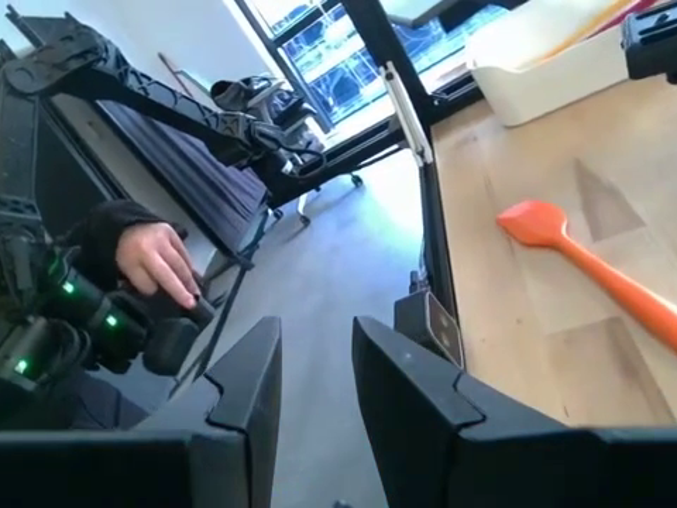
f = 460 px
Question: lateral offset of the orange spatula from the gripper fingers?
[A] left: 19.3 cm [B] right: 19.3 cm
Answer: [B]

